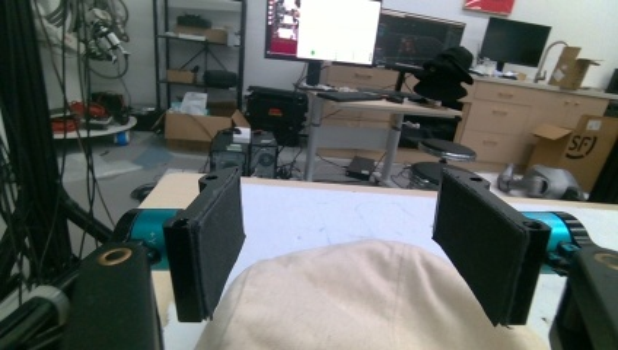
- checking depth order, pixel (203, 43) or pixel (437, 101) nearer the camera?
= pixel (437, 101)
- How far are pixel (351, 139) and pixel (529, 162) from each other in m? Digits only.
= 1.98
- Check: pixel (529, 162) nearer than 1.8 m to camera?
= No.
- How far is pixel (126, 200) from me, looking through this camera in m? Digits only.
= 1.69
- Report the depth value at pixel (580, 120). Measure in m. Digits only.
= 2.54
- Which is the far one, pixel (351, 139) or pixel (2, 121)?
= pixel (351, 139)
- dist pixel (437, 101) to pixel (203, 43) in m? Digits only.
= 2.23
